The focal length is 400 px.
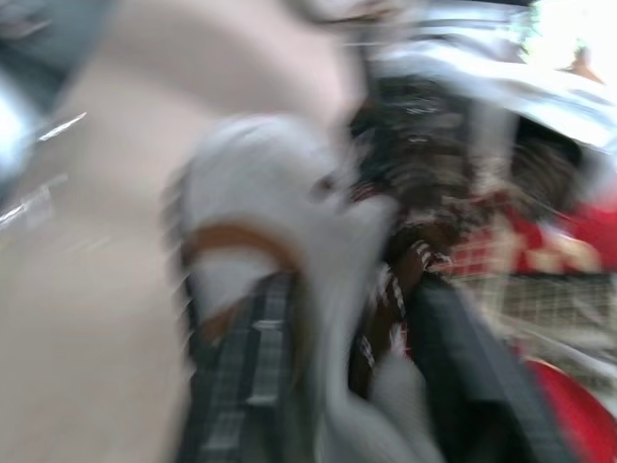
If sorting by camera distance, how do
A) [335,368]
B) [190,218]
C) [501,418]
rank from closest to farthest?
1. [501,418]
2. [335,368]
3. [190,218]

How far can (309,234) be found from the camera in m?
0.102

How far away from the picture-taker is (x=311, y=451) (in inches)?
3.00

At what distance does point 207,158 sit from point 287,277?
0.050m

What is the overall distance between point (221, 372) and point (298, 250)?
0.144 feet

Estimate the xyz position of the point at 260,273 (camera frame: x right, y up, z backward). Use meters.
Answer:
(-0.013, -0.011, -0.104)

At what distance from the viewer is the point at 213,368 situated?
0.064 metres

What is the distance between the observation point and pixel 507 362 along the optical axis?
0.214 feet

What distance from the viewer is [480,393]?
0.060 m

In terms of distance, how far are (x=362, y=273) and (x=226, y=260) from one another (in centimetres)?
4.1

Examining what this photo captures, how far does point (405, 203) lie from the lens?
0.306 feet

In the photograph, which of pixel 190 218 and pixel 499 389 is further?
pixel 190 218

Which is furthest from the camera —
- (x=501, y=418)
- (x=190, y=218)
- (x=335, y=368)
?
(x=190, y=218)

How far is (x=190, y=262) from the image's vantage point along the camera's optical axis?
11.3 cm

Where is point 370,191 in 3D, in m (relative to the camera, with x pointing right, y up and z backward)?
(0.015, 0.010, -0.098)

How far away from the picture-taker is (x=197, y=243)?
0.114 meters

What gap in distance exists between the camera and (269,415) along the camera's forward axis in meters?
0.060

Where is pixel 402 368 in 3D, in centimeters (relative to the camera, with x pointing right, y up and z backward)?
(1.8, -2.7, -7.6)

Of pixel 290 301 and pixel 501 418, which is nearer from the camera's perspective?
pixel 501 418

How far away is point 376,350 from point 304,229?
0.037m

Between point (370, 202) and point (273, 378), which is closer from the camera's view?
point (273, 378)
